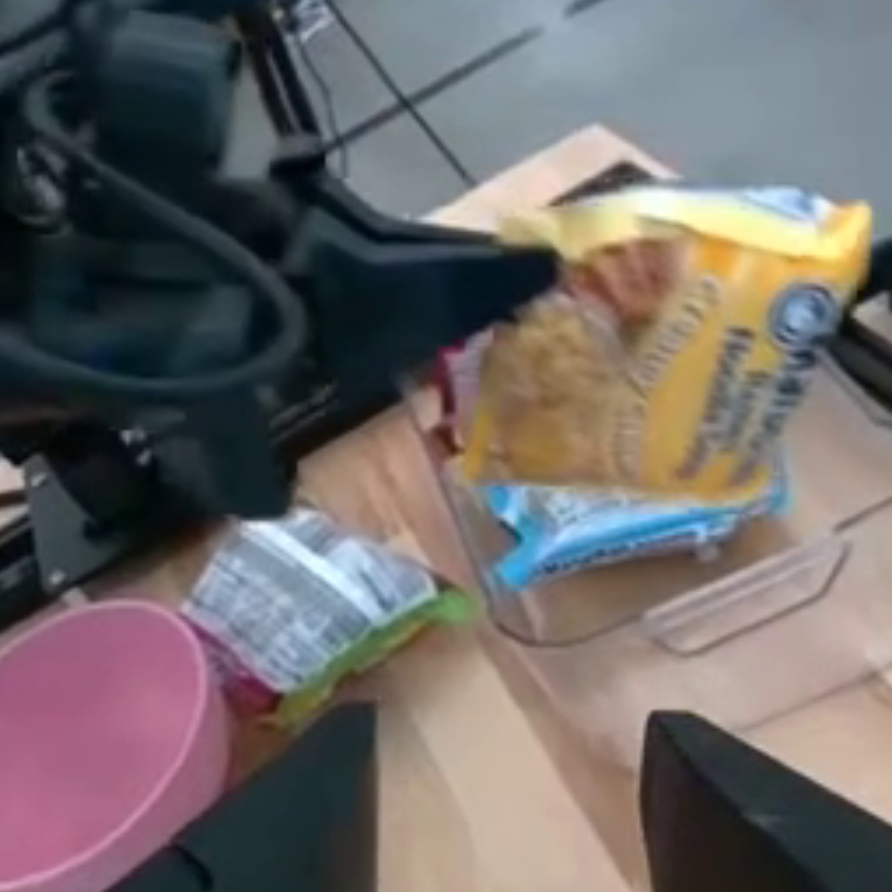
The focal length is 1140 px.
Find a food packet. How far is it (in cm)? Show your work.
Pixel: (645, 369)
Edge pixels: (653, 489), (680, 190)
Span in the image = √((680 − 653)² + (489 − 190)²) = 300 px
Physical span ≈ 9.7 cm
Distance = focal length × physical span / span in the image = 1140 × 9.7 / 300 = 36.9 cm
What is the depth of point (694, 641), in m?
0.402
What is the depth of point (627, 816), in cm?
45.7
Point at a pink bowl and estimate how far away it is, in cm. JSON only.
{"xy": [78, 750], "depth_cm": 55.8}
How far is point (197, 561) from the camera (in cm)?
65.8
